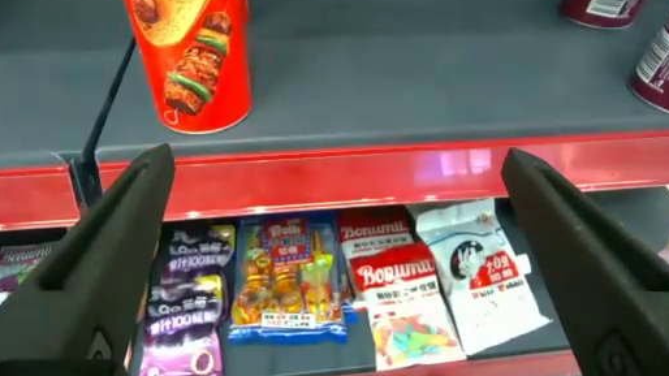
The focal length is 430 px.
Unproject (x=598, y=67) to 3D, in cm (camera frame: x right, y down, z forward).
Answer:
(21.1, -9.8, 35.3)

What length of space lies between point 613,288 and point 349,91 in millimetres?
249

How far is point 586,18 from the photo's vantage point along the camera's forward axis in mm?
407

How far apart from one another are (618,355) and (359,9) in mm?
393

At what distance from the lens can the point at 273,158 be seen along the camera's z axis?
266 mm

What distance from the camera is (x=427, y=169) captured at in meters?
0.282

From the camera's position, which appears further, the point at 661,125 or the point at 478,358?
the point at 478,358

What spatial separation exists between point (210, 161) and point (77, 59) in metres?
0.175

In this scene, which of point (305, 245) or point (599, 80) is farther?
point (305, 245)

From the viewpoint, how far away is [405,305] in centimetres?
61.4

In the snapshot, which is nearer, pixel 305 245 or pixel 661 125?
pixel 661 125

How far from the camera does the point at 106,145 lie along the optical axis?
261 mm

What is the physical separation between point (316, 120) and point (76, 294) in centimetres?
22.5

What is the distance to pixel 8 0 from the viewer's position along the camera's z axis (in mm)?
406

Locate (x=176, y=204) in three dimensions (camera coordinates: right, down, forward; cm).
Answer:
(-10.2, 1.1, 26.8)

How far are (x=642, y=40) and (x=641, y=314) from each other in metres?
0.410

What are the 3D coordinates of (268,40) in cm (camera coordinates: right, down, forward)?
(-5.8, -12.8, 36.5)

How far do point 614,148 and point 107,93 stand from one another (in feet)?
1.178

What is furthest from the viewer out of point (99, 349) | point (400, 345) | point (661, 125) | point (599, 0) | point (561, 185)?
point (400, 345)

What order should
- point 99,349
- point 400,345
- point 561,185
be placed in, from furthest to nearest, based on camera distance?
point 400,345 > point 561,185 > point 99,349

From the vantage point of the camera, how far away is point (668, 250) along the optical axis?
0.672m

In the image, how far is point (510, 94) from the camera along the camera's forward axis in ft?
1.049

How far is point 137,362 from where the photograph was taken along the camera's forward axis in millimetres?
553
